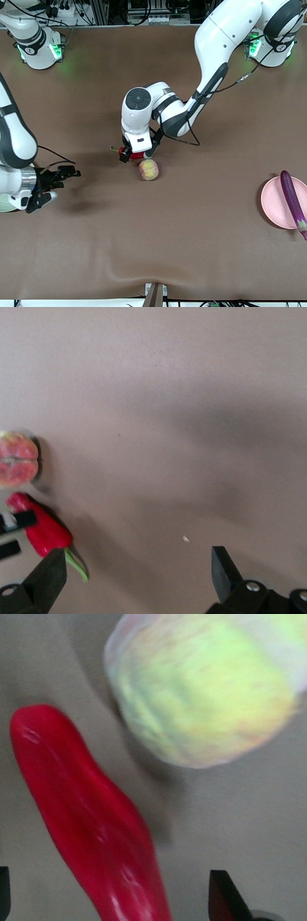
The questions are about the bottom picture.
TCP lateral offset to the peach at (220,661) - Right 4.0 centimeters
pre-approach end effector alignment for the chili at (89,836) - Left 0.8 centimeters / up 3.1 centimeters
